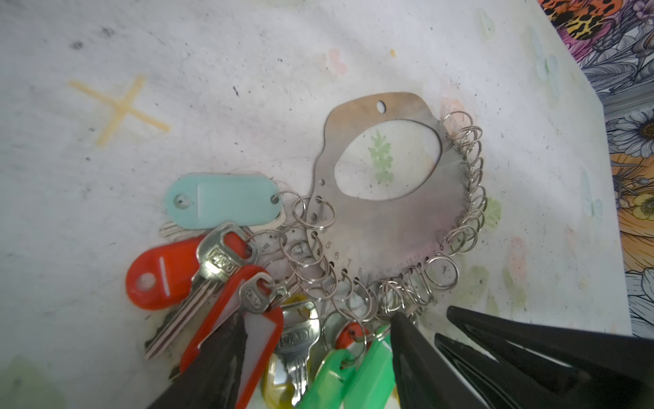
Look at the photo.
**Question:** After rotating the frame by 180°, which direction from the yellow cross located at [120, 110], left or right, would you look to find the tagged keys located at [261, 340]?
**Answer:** left

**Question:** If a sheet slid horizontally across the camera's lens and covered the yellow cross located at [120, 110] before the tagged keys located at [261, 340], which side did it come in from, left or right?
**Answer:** left

